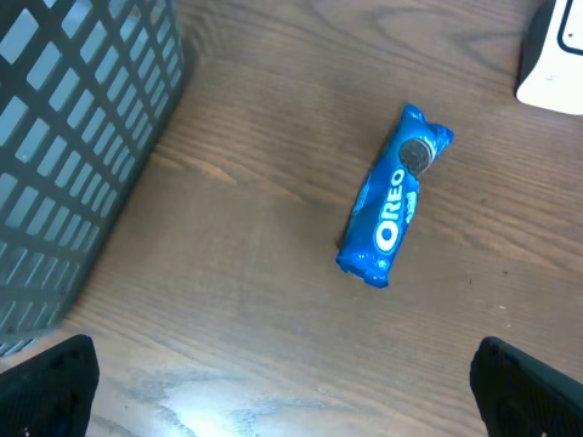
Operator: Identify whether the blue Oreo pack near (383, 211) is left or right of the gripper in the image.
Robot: My answer: right.
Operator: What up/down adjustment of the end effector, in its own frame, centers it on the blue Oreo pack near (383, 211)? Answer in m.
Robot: Shift 0.090 m down.
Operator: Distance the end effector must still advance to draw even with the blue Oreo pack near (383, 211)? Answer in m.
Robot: Estimated 0.278 m.
